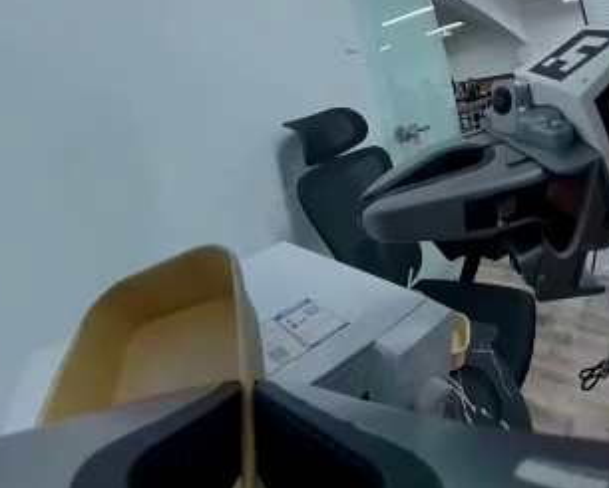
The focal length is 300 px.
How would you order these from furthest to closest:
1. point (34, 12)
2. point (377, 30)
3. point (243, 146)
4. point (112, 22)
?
1. point (377, 30)
2. point (243, 146)
3. point (112, 22)
4. point (34, 12)

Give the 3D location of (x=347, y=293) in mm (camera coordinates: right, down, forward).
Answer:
(45, 52, 314)

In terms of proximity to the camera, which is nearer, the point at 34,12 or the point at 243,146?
the point at 34,12

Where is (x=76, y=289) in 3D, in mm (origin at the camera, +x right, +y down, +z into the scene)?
(-536, 113, 585)

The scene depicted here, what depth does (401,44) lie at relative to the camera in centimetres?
138.3

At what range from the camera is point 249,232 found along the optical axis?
0.92 m

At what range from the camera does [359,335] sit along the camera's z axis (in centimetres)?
25.2

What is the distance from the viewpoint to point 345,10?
1125mm

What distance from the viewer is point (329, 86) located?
108.7cm

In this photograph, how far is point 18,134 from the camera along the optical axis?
1.489 ft

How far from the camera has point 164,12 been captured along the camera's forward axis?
637 millimetres

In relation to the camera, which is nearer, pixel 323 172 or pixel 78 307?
pixel 78 307

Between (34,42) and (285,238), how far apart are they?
35.46 inches

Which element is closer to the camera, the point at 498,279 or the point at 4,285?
the point at 4,285

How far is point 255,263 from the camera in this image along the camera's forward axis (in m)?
0.43

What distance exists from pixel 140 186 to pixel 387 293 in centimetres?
64.6

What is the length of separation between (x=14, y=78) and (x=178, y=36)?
0.44 meters

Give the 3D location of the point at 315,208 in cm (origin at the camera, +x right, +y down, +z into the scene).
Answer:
(3.2, -10.0, 83.5)

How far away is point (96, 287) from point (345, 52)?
1.25 meters

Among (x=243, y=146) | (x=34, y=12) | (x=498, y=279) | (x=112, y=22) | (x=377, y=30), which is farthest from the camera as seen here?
(x=498, y=279)

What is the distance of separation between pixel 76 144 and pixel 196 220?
36.5cm

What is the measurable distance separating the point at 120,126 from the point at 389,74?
121.9 cm

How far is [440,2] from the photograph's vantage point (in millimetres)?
2720
